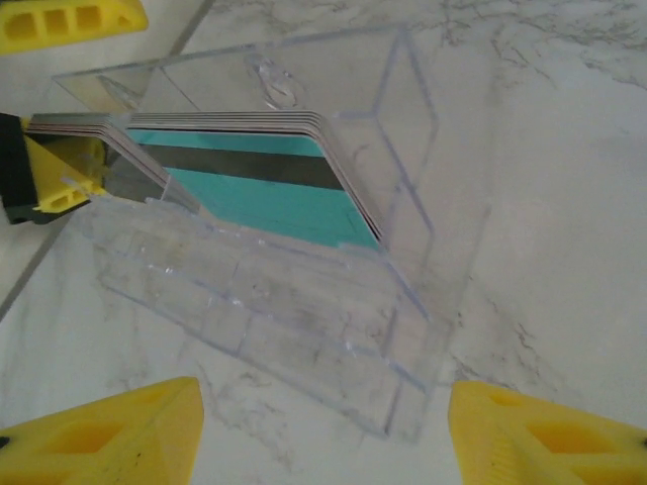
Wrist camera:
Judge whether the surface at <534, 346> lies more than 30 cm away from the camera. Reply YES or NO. NO
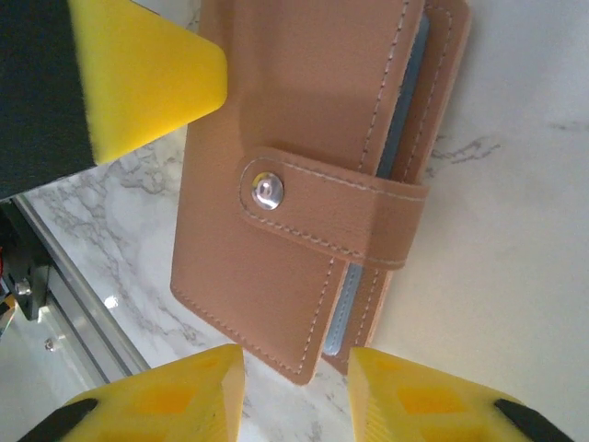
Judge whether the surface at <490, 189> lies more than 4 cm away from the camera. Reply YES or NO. YES
